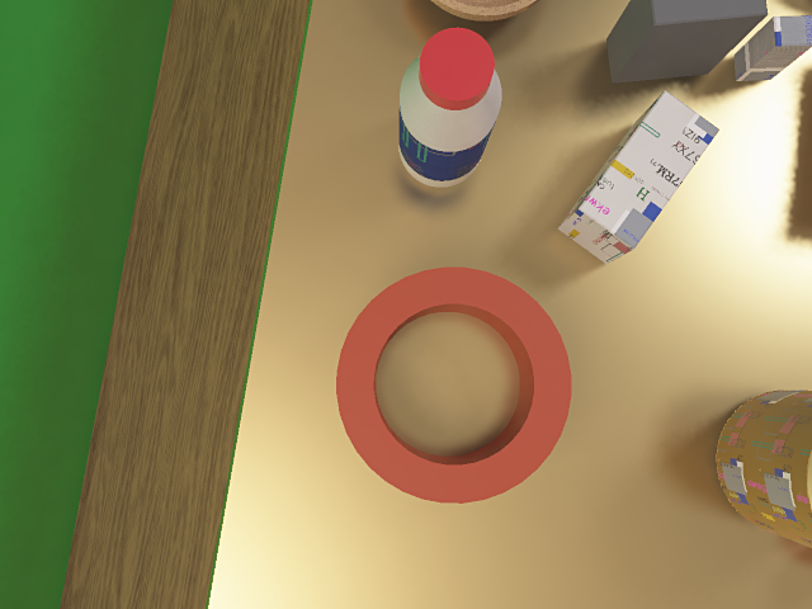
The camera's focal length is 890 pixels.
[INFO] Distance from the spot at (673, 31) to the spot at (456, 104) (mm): 126
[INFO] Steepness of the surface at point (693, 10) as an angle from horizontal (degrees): 0
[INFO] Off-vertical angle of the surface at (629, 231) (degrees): 90
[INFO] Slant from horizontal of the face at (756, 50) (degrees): 90
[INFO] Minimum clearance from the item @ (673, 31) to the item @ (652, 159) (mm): 23
